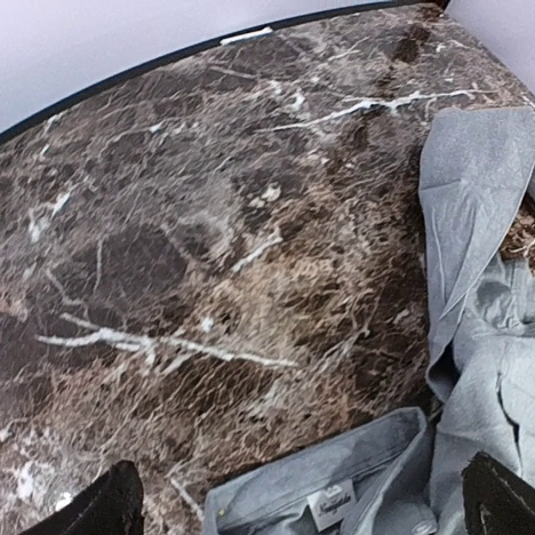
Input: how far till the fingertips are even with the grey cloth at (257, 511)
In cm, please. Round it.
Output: 6 cm or so.
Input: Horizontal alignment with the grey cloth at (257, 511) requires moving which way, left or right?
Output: It's left for the grey cloth at (257, 511).
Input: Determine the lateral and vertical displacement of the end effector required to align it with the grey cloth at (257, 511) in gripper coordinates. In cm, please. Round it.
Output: The gripper should go 2 cm to the left and 12 cm down.
